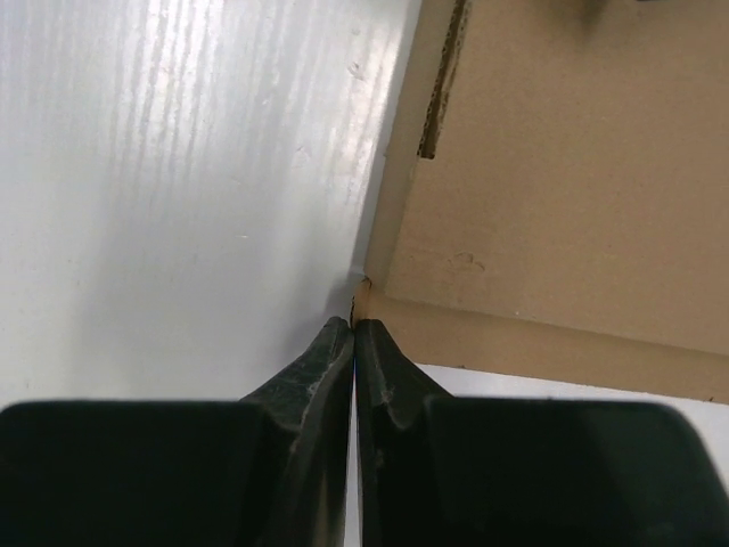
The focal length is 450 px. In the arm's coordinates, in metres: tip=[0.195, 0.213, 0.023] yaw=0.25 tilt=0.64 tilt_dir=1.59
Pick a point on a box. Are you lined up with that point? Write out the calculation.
Box: pixel (550, 242)
Spot straight below the gripper: (348, 313)
Error right in the picture ≈ 0.055 m
Error up in the picture ≈ 0.031 m
Picture right, in the arm's axes = (cos(yaw), sin(yaw)) = (cos(0.25), sin(0.25)) = (0.969, 0.247)
Picture up, in the arm's axes = (-sin(yaw), cos(yaw)) = (-0.247, 0.969)
Move = error right · picture right + error up · picture up = 0.055 · (0.969, 0.247) + 0.031 · (-0.247, 0.969) = (0.046, 0.044) m
New position = tip + move = (0.195, 0.213) + (0.046, 0.044) = (0.241, 0.257) m
Length of the move = √(0.046² + 0.044²) = 0.064 m
Lined up (within 0.02 m)? 0.064 ≥ 0.02, so no
